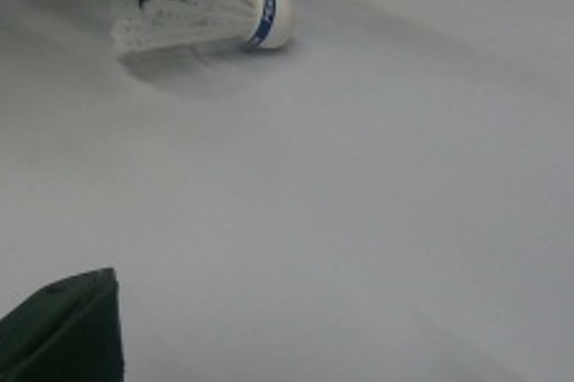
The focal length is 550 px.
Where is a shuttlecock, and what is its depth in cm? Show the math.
Pixel: (198, 13)
Endpoints: (115, 11), (292, 11)
Size in the image = 292 - 115 = 177 px
Real size: about 7.9 cm
Distance from the camera = focal length * real size / size in the image = 550 * 7.9 / 177 = 24.5 cm
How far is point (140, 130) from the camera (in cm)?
21.7
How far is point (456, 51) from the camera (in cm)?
27.5
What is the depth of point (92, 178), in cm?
19.7
